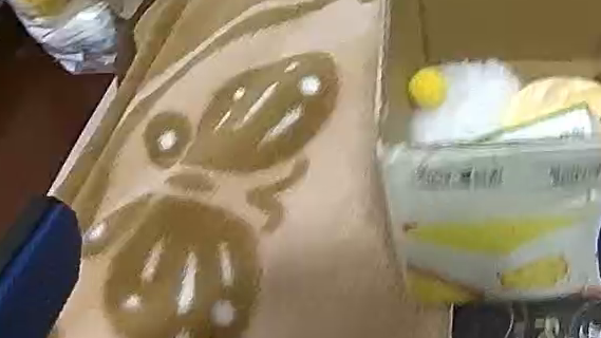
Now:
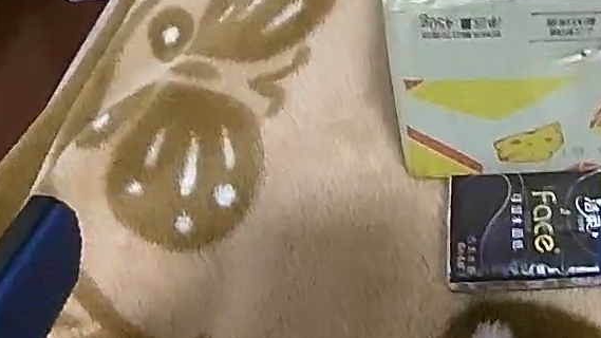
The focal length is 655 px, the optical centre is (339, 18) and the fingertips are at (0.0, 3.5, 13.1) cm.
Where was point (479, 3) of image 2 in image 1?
[478, 158]
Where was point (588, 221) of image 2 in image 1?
out of view
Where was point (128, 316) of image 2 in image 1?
out of view
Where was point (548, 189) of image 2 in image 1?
[551, 318]
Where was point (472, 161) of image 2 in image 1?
[474, 289]
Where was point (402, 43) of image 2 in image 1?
[399, 193]
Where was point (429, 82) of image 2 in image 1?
[426, 225]
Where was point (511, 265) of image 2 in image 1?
out of view
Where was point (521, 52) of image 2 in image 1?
[523, 198]
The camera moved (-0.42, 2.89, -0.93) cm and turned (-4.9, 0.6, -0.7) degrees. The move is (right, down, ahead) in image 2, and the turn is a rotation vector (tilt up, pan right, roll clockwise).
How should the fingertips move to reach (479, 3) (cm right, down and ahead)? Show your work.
In image 1: (478, 158)
Lens distortion: small
With the camera's turn undone = (478, 158) rotated by (4.9, -0.6, 0.7) degrees = (468, 102)
Shift in y = 102 - 3 = 99 px
Pixels from centre = 102 - 18 = 84 px
Depth = (focal length * move down - pixels from centre * move ahead) / shift = (655 * 2.89 - 84 * (-0.93)) / 99 = (1892.95 - (-78.12)) / 99 = 1971.07 / 99 = 19.9 cm
Right of the camera = (x - centre x) * depth / focal length = (479 - 339) * 19.9 / 655 = 4.3 cm
Down from the camera = (y - centre y) * depth / focal length = (3 - 18) * 19.9 / 655 = -0.5 cm
From the fingertips = (right, down, depth) - fingertips = (4.3, -0.5, 19.9) - (0.0, 3.5, 13.1) = (4.3, -4.0, 6.8) cm
Between the fingers? no
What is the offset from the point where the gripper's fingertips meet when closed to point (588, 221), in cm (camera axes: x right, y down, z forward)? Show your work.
In image 1: out of view, so can't triangulate
Depth by eye: about 22.5 cm
Right of the camera: about 9.4 cm
Down from the camera: about 7.6 cm
From the fingertips = (right, down, depth) - fingertips = (9.4, 7.6, 22.5) - (0.0, 3.5, 13.1) = (9.4, 4.1, 9.4) cm
Between the fingers? no
